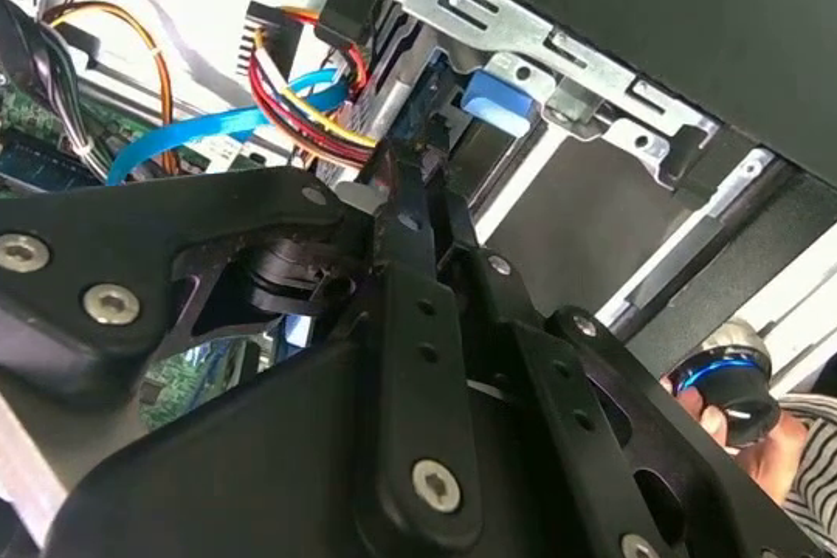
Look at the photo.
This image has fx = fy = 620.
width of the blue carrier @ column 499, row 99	1 cm
